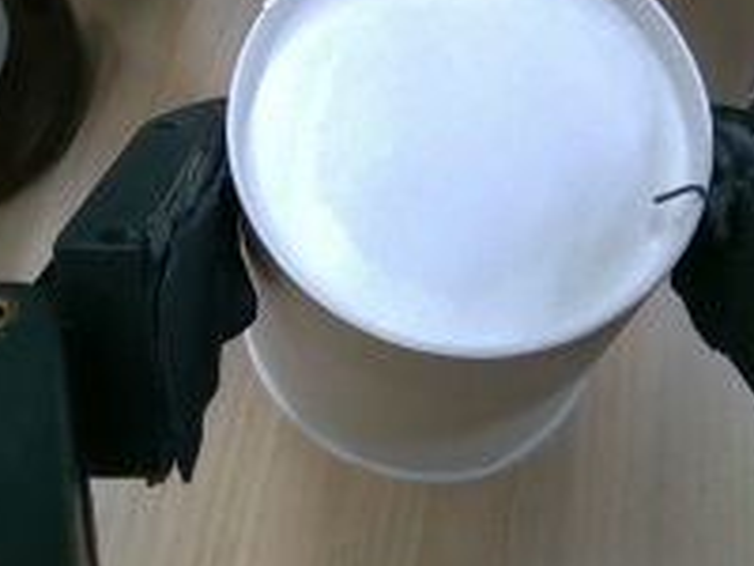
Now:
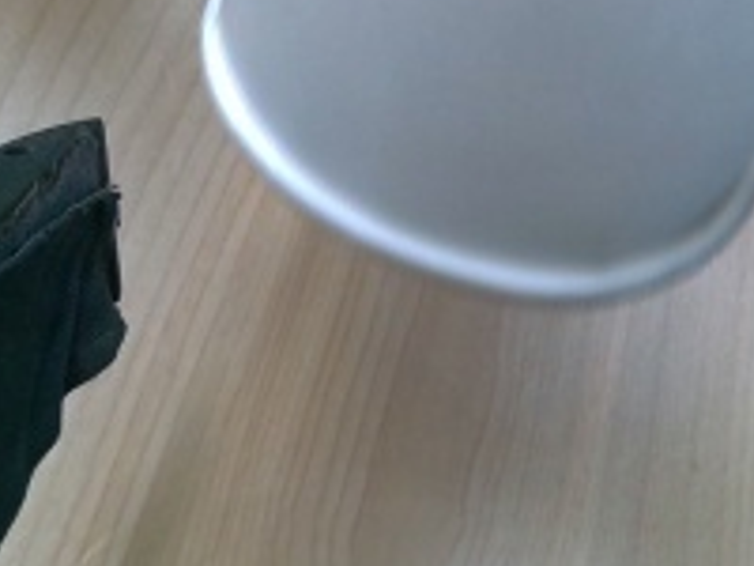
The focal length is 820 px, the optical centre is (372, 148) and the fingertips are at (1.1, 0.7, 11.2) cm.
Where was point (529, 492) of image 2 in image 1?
[561, 526]
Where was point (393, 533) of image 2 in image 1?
out of view
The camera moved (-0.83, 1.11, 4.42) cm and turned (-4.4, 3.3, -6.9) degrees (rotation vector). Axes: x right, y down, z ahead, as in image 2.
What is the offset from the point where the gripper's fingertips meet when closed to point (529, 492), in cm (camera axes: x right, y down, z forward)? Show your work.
Match in image 1: (561, 526)
Lens distortion: small
Without the rotation = (561, 526) rotated by (4.4, -3.3, 6.9) degrees = (466, 465)
Parallax in x = 466 - 529 = -63 px
Pixels from centre = 466 - 372 = 94 px
Depth = (focal length * move right - pixels from centre * move ahead) / parallax = (820 * (-0.83) - 94 * 4.42) / (-63) = (-680.6 - 415.48) / (-63) = -1096.08 / (-63) = 17.4 cm
Right of the camera = (x - centre x) * depth / focal length = (529 - 372) * 17.4 / 820 = 3.3 cm
Down from the camera = (y - centre y) * depth / focal length = (492 - 148) * 17.4 / 820 = 7.3 cm
Offset = (right, down, depth) - fingertips = (3.3, 7.3, 17.4) - (1.1, 0.7, 11.2) = (2.2, 6.6, 6.2) cm
Would closing now pinch that exact spot? no
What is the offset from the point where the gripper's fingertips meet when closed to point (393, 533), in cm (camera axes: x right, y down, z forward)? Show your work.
Match in image 1: out of view, so can't triangulate
Depth by eye ~ 16.5 cm
Right of the camera = (x - centre x) * depth / focal length = (393 - 372) * 16.5 / 820 = 0.4 cm
Down from the camera = (y - centre y) * depth / focal length = (533 - 148) * 16.5 / 820 = 7.7 cm
Offset = (right, down, depth) - fingertips = (0.4, 7.7, 16.5) - (1.1, 0.7, 11.2) = (-0.7, 7.0, 5.3) cm
Would closing now pinch that exact spot? no
